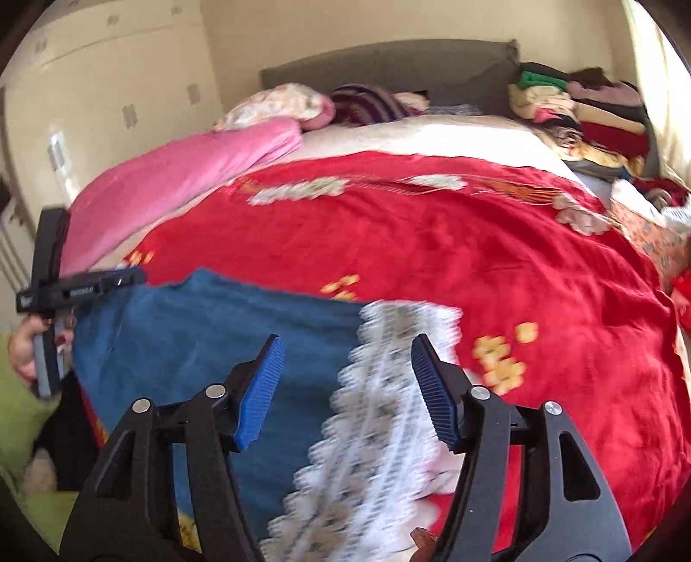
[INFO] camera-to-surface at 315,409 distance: 15.6 cm
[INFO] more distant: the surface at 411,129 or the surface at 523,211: the surface at 411,129
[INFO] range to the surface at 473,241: 27.5 cm
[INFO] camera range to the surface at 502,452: 4.6 cm
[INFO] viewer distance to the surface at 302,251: 32.2 cm
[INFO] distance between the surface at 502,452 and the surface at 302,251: 29.9 cm
